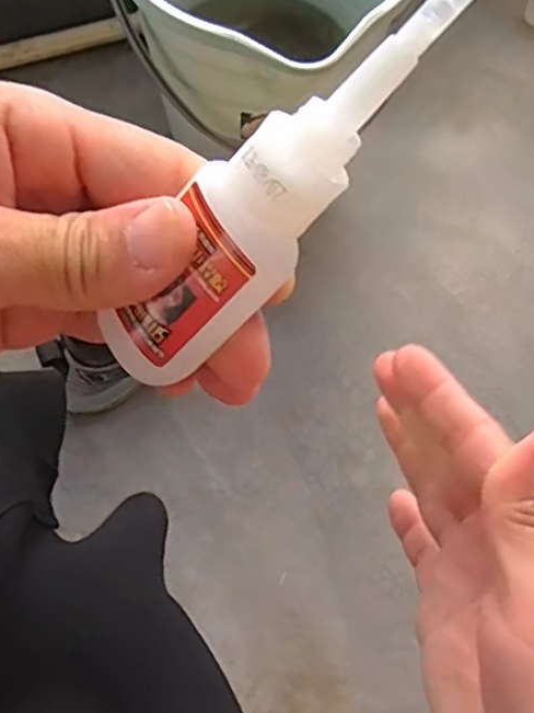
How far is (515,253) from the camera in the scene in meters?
0.814

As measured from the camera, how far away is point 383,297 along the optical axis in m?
0.777

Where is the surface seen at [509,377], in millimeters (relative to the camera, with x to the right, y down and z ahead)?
(265, 22, 755)

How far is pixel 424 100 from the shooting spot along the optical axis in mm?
870

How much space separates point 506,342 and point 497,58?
41.3 cm

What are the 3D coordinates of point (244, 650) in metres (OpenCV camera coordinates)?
(-0.021, 0.267, 0.644)

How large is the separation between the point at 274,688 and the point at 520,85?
2.567ft

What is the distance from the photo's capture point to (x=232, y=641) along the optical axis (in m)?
0.642

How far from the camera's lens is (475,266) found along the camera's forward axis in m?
0.802

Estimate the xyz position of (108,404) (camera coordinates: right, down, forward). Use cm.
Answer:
(-15.9, 4.8, 69.1)

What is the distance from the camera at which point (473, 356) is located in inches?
29.97

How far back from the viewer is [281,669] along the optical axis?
64.4 cm

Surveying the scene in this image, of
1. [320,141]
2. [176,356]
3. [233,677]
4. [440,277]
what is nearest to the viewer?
[320,141]

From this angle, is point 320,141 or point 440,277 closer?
point 320,141

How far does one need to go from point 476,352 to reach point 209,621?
1.299 feet

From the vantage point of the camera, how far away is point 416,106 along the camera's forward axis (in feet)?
2.844

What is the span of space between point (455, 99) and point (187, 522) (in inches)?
24.75

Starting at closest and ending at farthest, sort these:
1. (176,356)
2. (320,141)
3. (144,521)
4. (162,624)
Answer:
(320,141) < (176,356) < (162,624) < (144,521)

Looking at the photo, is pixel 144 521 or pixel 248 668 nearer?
pixel 144 521

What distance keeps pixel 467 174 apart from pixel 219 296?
0.778 meters

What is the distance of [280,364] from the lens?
2.411 feet

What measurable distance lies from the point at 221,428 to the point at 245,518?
93 millimetres

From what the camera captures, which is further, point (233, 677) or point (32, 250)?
point (233, 677)
